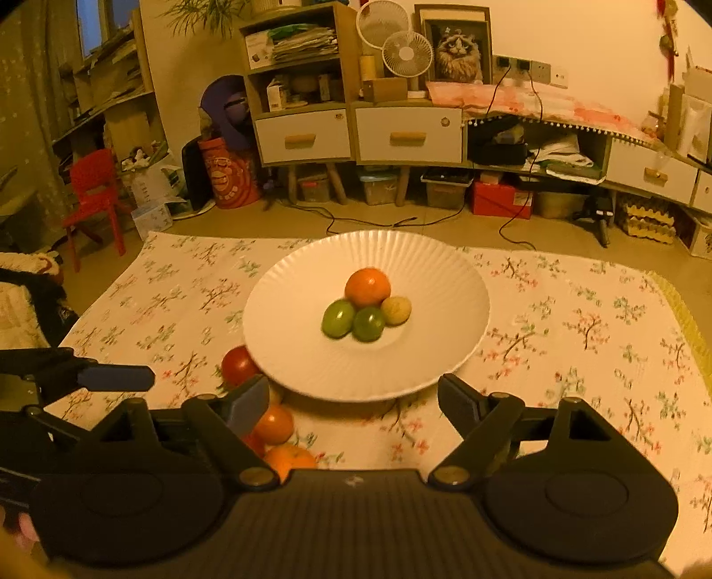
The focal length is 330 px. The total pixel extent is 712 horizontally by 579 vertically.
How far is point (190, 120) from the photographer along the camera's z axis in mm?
1403

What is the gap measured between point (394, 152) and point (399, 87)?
0.24m

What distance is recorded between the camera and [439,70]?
1.01m

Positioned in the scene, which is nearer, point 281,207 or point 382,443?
point 382,443

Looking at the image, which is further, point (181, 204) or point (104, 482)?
point (181, 204)

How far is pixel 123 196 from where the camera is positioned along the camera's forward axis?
1379 millimetres

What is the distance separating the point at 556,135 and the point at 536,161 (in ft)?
0.47

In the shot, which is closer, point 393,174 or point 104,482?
point 104,482

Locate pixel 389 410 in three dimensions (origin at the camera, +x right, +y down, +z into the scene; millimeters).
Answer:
(26, 79, 235)

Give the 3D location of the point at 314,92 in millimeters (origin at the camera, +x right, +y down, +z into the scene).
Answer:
(-150, -821, 1102)

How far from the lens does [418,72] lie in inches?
37.53

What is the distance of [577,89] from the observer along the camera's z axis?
0.88 meters

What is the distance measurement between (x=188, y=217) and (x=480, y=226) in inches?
50.29

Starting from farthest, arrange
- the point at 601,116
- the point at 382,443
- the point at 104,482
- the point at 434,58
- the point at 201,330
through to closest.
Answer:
the point at 434,58 > the point at 601,116 > the point at 201,330 > the point at 382,443 > the point at 104,482

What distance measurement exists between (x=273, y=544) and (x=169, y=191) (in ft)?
5.89

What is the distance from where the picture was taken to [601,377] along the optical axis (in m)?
0.22

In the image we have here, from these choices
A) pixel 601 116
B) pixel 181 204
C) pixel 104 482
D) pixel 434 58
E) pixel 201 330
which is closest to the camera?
pixel 104 482

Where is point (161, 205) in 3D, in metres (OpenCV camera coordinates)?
(-0.894, -0.455, 1.312)

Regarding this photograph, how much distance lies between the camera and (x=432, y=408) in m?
0.23

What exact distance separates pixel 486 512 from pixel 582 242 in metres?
1.22

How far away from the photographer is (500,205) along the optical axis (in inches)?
42.22

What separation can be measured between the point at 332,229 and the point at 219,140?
664mm

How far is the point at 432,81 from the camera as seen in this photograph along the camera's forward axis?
1032 mm
